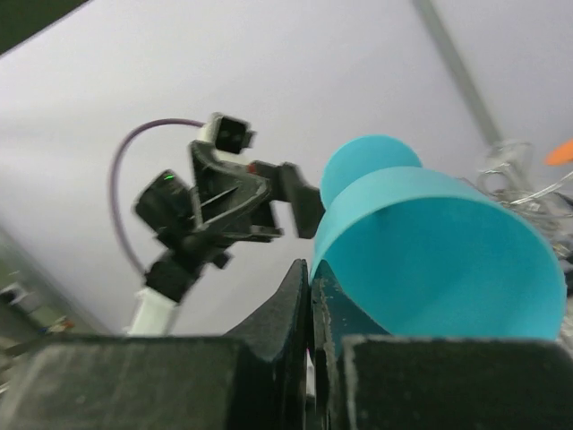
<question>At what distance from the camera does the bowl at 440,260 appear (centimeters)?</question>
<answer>16.3</answer>
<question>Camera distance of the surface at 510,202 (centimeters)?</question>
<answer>43.4</answer>
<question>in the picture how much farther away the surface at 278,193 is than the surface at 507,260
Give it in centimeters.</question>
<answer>31.9</answer>
